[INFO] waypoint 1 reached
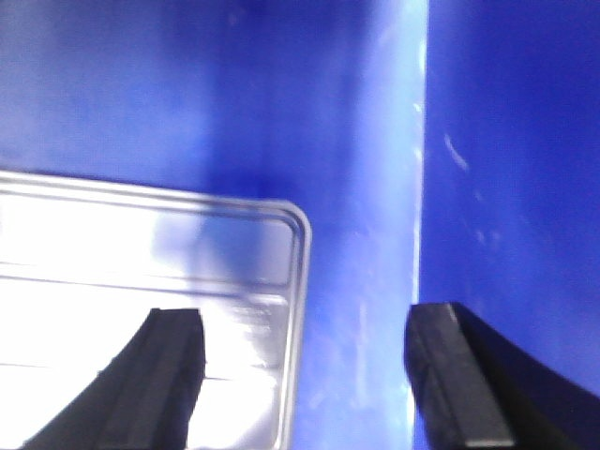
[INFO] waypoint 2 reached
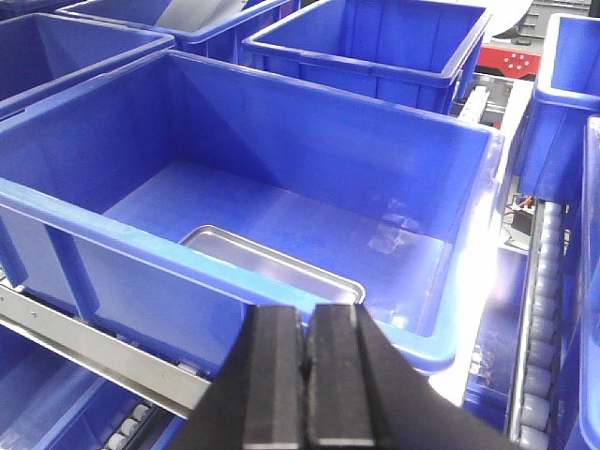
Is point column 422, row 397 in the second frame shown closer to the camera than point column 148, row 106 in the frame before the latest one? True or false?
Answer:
True
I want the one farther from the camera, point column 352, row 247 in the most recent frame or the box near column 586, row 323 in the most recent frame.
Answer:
Point column 352, row 247 in the most recent frame
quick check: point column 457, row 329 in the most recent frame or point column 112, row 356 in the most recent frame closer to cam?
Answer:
Point column 457, row 329 in the most recent frame
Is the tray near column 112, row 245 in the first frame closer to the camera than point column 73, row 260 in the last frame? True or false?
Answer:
True
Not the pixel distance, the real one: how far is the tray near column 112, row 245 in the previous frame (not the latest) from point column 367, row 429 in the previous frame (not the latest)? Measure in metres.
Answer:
Around 0.159 m
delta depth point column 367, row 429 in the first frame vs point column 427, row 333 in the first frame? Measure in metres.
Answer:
Around 0.142 m
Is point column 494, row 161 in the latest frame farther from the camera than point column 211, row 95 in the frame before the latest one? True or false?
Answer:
True
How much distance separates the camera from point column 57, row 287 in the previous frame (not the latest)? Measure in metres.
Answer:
Around 0.228 m
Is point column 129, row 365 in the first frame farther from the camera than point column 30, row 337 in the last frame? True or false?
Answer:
False
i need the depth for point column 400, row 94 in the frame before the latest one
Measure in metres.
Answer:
Around 0.255 m
